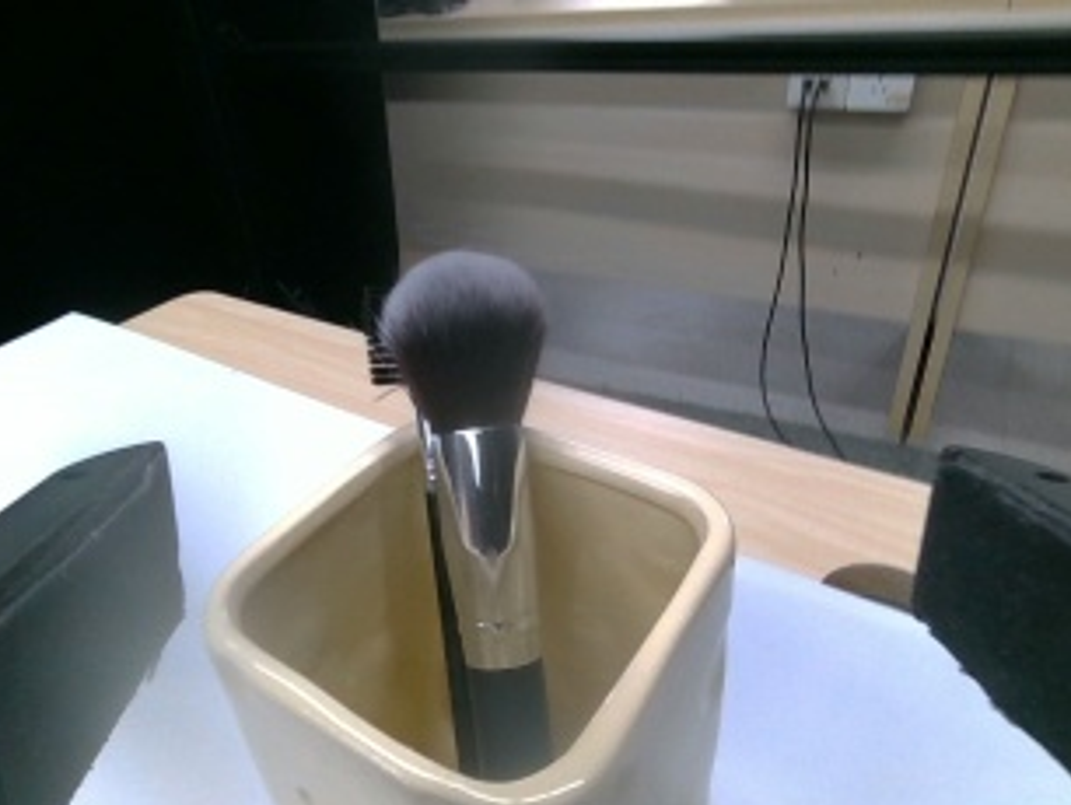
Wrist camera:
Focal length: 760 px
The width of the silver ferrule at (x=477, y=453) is 1.8 cm.
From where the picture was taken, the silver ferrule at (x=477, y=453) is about 15.6 cm away.
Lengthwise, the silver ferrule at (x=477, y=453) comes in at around 5.0 cm.
